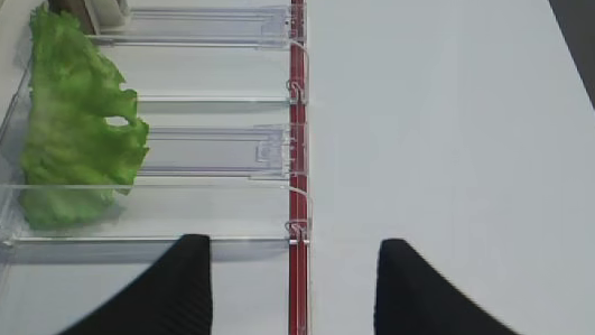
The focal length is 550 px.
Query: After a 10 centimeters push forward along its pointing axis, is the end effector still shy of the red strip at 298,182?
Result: yes
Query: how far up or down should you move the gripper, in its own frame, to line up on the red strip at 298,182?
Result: 7.2 centimeters down
